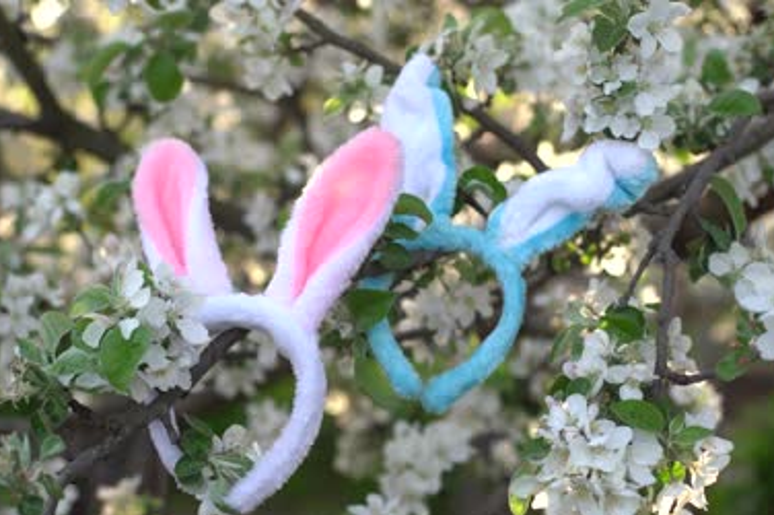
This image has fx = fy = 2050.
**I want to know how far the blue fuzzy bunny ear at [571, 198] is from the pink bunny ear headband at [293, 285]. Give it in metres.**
about 0.22 metres

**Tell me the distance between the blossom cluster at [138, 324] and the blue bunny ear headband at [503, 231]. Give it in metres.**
about 0.31 metres

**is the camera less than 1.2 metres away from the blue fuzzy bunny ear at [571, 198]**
nope

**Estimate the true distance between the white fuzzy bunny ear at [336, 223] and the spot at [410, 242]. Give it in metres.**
about 0.08 metres

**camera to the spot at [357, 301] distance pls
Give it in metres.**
about 1.50 metres

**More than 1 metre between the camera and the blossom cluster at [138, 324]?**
yep

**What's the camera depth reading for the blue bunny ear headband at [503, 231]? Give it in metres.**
about 1.52 metres

